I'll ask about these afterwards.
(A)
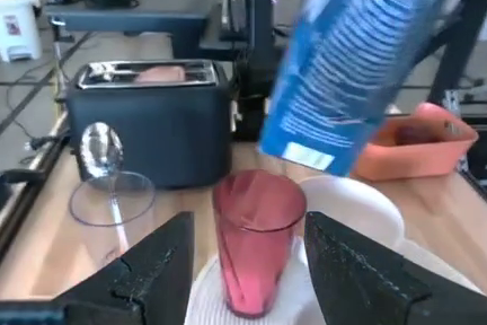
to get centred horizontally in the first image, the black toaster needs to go right.
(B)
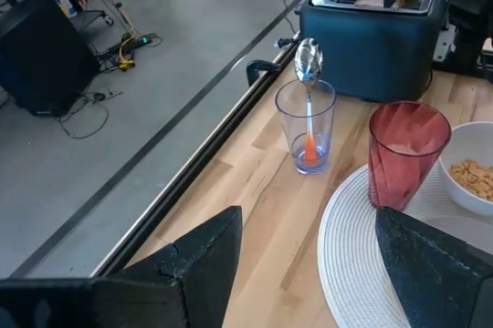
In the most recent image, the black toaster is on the right.
